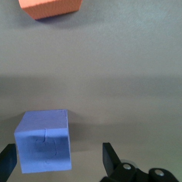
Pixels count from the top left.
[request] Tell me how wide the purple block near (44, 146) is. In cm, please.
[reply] approx. 6.1cm
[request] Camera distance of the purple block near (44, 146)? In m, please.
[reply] approx. 0.167m
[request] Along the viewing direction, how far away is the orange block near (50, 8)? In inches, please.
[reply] approx. 5.9in
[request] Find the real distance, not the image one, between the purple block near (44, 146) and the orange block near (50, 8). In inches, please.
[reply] approx. 5.9in
